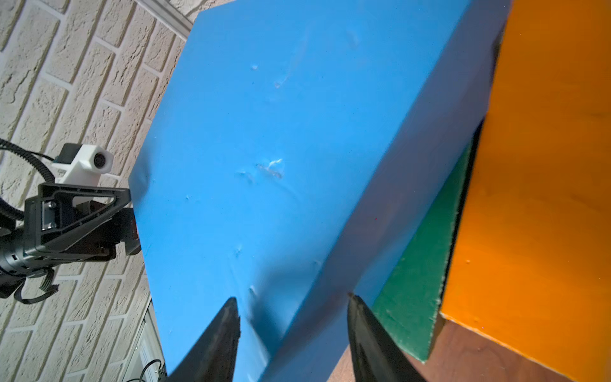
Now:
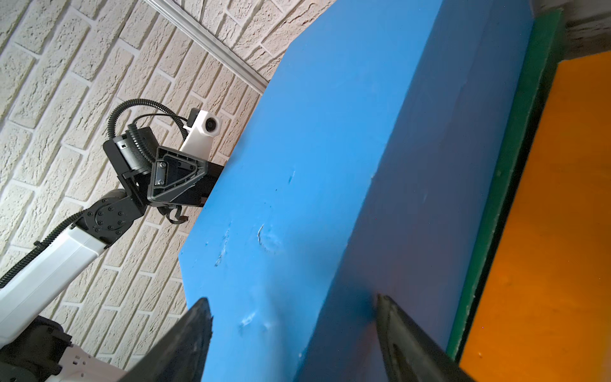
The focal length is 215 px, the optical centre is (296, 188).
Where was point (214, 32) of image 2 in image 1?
out of view
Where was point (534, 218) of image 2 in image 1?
[504, 134]
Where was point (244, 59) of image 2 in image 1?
[168, 0]
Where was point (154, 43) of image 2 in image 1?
out of view
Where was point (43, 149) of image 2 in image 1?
out of view
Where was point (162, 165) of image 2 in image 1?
moved
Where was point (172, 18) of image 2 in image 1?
out of view
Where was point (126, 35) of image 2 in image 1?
out of view
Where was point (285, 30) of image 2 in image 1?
out of view
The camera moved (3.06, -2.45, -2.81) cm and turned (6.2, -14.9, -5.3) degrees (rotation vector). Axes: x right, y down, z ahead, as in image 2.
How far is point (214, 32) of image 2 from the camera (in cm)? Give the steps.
Match in image 1: out of view, so can't triangulate
Estimated depth ≈ 59.8 cm
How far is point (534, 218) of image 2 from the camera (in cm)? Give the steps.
Match in image 1: (504, 134)
Lens distortion: small
Without the rotation = (504, 134) rotated by (-6.2, 14.9, 5.3) degrees = (651, 172)
Parallax in x = 651 - 534 = 117 px
Pixels from centre = 651 - 296 = 355 px
Depth = (focal length × move right - pixels from centre × move ahead) / parallax = (215 × 3.06 - 355 × (-2.81)) / 117 = (657.9 - (-997.55)) / 117 = 1655.45 / 117 = 14.1 cm
